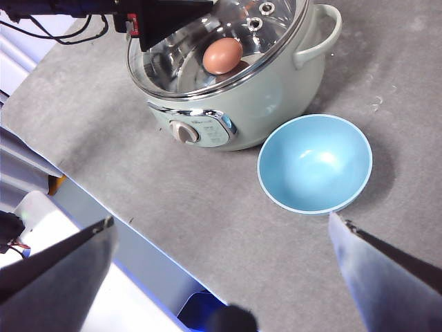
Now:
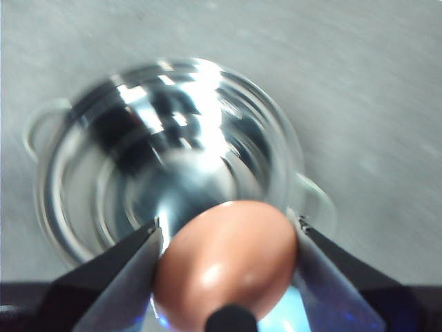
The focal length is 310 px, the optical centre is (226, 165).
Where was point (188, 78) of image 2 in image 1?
out of view
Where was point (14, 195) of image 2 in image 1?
[129, 108]
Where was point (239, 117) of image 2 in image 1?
out of view
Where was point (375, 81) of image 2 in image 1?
out of view
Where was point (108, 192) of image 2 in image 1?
[184, 78]
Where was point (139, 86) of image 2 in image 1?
out of view
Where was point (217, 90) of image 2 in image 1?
out of view
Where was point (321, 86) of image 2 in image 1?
out of view
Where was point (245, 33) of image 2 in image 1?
out of view
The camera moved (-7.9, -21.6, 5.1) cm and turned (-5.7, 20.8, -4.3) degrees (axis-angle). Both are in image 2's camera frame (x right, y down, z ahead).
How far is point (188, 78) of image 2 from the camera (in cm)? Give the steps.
Match in image 1: out of view, so can't triangulate
Estimated depth: about 30.5 cm
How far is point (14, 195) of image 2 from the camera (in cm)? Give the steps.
Match in image 1: (129, 108)
Lens distortion: small
With the camera's turn undone = (129, 108) rotated by (5.7, -20.8, 4.3) degrees = (-16, 45)
Disparity in y = 45 - 195 = -150 px
Pixels from centre = 45 - 165 = -120 px
Depth = (focal length * move down - pixels from centre * move ahead) / disparity = (310 * (-21.6) - (-120) * 5.1) / (-150) = (-6696 - (-612)) / (-150) = -6084 / (-150) = 40.6 cm
